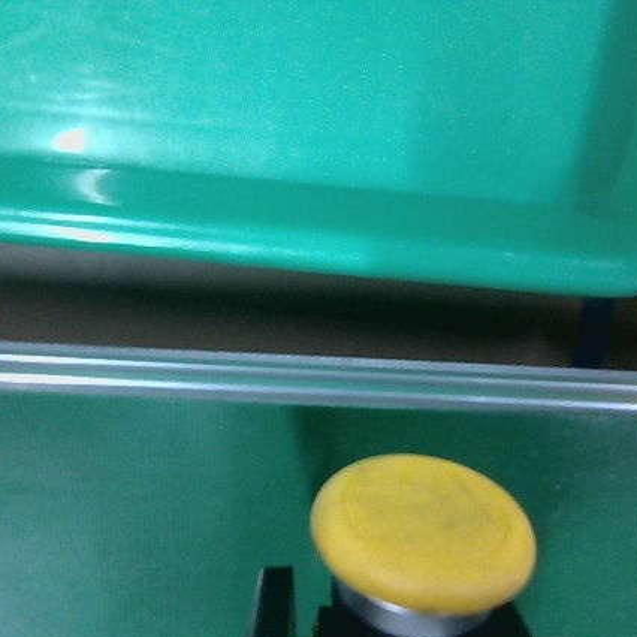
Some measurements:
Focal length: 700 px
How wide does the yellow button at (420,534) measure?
4.1 centimetres.

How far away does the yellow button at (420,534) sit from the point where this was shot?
12.5 centimetres.

